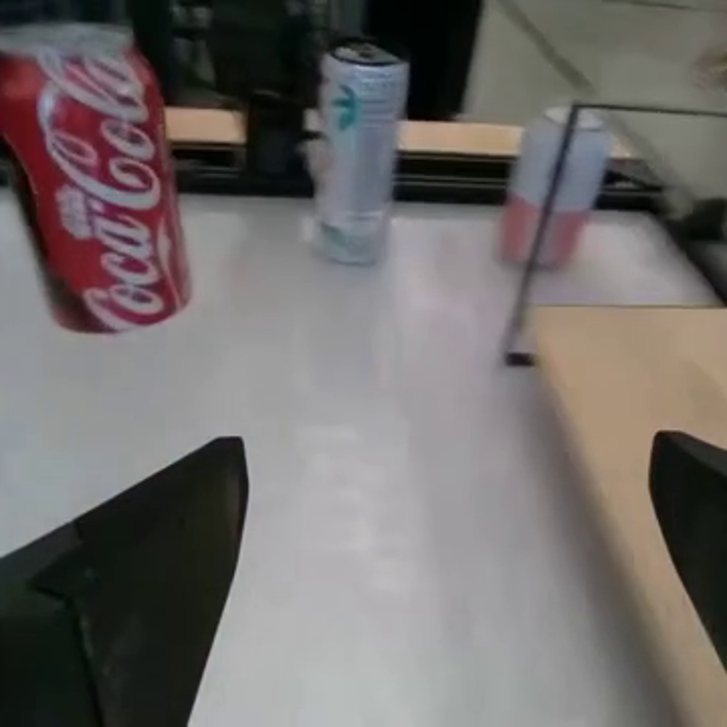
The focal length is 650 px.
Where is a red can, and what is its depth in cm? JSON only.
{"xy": [71, 77], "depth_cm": 22.9}
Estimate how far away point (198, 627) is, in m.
0.086
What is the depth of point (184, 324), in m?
0.455
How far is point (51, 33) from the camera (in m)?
0.228
